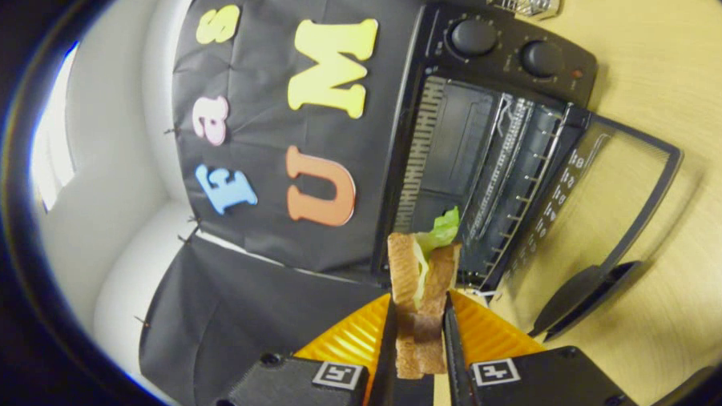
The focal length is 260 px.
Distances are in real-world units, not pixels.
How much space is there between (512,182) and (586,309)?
0.19 metres

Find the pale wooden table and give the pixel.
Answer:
[702, 138]

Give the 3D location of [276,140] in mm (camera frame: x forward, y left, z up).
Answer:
(869, 315, 247)

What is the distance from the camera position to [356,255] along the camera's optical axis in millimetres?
944

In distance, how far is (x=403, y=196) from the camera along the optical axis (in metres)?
0.27

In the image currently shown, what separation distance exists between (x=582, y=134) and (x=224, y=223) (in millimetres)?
1340

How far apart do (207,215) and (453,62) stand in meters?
1.35

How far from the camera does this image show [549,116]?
0.19 metres

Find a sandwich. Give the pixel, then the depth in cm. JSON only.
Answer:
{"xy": [421, 298], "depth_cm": 12.2}

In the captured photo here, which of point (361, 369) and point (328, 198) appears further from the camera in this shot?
point (328, 198)

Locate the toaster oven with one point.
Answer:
(494,138)

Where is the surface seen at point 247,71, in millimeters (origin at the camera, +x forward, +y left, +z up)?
(774, 464, 538)

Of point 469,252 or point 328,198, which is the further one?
point 328,198

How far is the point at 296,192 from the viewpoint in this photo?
0.93m

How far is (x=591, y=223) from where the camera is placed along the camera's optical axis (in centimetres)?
15.7

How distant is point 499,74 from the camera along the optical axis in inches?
6.41

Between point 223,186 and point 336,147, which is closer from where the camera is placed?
point 336,147

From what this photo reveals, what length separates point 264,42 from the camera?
2.283ft

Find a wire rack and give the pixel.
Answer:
[510,170]

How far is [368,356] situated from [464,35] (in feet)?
0.77

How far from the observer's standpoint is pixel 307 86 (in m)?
0.74
